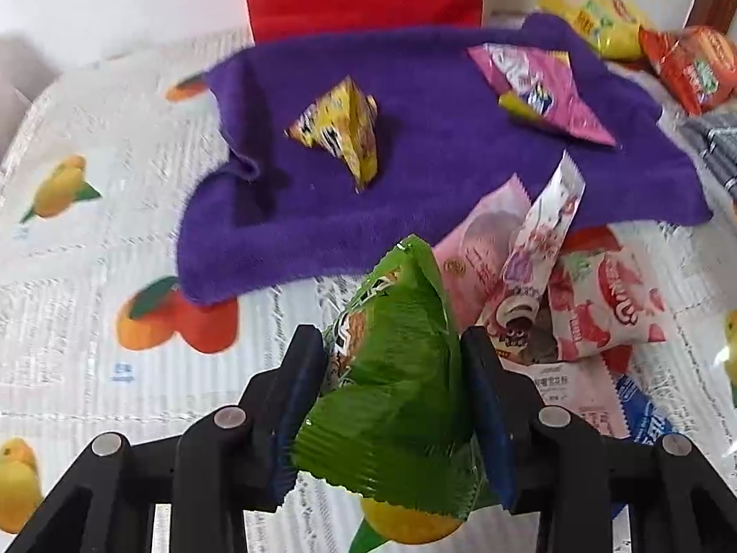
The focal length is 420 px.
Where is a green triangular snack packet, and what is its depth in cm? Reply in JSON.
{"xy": [397, 392], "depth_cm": 8.4}
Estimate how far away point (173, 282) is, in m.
0.234
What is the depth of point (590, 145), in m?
0.320
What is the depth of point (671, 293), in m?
0.244
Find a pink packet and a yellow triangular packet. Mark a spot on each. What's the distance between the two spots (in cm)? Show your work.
Pink packet: pixel (542, 82), depth ≈ 29.0 cm
Yellow triangular packet: pixel (339, 131), depth ≈ 25.2 cm
Difference in the image plane ≈ 15.4 cm
Depth difference = 29.0 − 25.2 = 3.8 cm
Distance = √(difference in the image plane² + depth difference²) = √(15.4² + 3.8²) = 15.9 cm
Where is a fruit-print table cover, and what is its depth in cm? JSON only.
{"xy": [74, 358], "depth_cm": 19.8}
